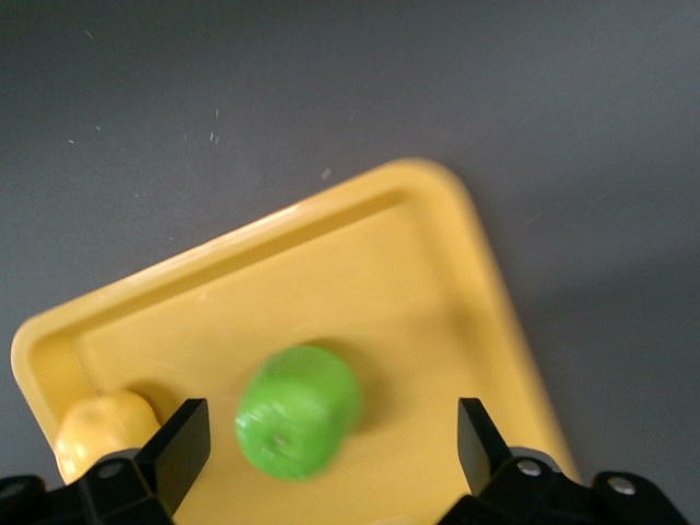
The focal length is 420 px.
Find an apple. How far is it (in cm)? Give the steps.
Position in the image: (298, 412)
Edge pixels: (259, 468), (335, 355)
Size in pixels = √((335 − 259)² + (468 − 355)²) = 136 px
True size ≈ 7.9 cm
Distance from the camera = focal length × true size / size in pixels = 420 × 7.9 / 136 = 24.4 cm
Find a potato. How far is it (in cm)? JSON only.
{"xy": [100, 429], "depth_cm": 26.3}
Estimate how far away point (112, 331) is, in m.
0.305
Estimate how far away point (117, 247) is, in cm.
30.0
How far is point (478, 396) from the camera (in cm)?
27.6
